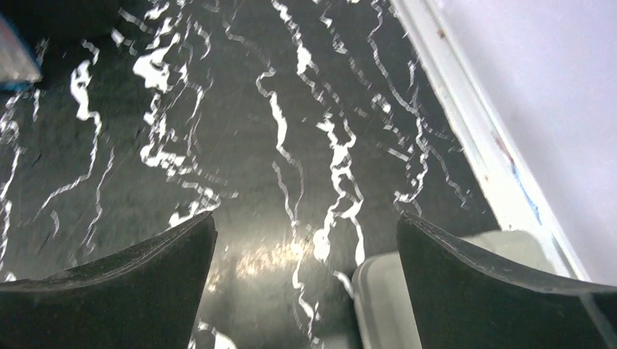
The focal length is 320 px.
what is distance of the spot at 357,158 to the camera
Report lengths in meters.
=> ~0.250 meters
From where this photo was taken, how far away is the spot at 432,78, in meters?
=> ~0.294 meters
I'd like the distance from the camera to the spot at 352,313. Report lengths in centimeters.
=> ~20.7 centimeters
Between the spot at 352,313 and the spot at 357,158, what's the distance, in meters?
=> ~0.114 meters
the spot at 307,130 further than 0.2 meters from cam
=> Yes
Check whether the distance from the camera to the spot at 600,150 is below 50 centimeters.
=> Yes
